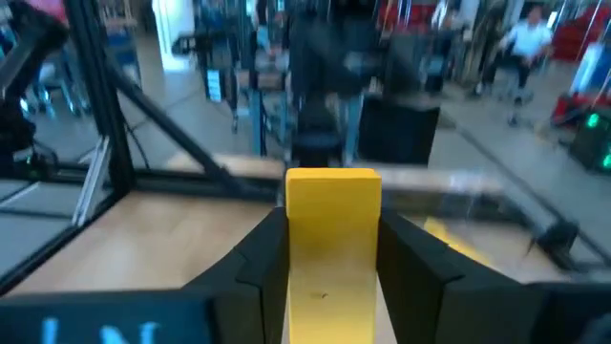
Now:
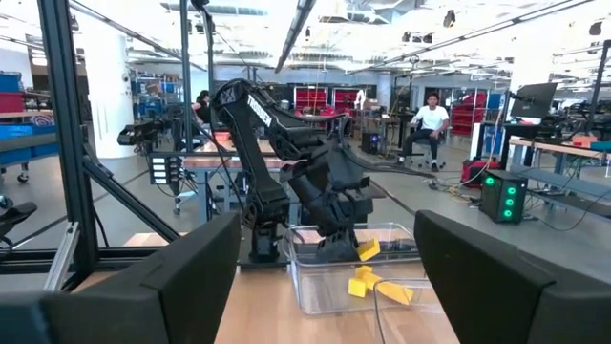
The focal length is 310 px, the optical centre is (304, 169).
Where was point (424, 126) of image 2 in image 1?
[515, 50]
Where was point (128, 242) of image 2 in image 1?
[168, 165]
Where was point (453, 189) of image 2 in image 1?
[539, 128]
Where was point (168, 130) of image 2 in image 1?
[226, 43]
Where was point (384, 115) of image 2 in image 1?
[466, 35]
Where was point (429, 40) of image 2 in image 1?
out of view
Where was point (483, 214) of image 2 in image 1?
[572, 161]
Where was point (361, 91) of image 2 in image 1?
[442, 3]
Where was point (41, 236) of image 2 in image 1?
hidden
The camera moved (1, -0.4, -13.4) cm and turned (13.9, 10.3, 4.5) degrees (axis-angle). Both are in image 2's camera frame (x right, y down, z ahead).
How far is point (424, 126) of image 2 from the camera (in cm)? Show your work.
In image 1: (515, 50)
Lens distortion: small
With the camera's turn undone = (515, 50) rotated by (-13.9, -10.3, -4.5) degrees = (426, 126)
Disparity in x = 426 - 424 = 2 px, too small to triangulate
Depth ≈ 487.3 cm
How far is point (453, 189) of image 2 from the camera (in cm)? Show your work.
In image 1: (539, 128)
Lens distortion: small
With the camera's turn undone = (539, 128) rotated by (-13.9, -10.3, -4.5) degrees = (459, 190)
Disparity in x = 459 - 453 = 6 px, too small to triangulate
Depth ≈ 393.8 cm
